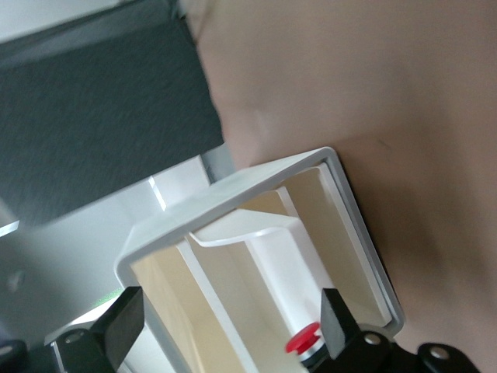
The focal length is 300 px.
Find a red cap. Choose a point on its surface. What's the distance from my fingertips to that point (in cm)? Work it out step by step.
Where the fingertips would meet: pixel (232, 303), depth ≈ 16.4 cm
Red cap: pixel (303, 340), depth ≈ 26.2 cm
Ahead = object depth - fingertip depth = 26.2 - 16.4 = 9.8 cm
Right of the fingertips ≈ 5.6 cm
Down from the fingertips ≈ 7.0 cm
Distance = √(ahead² + right² + down²) = √(9.8² + 5.6² + 7.0²) = 13.3 cm
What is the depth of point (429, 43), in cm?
22.8
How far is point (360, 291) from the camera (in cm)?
43.9
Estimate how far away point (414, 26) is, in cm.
23.2
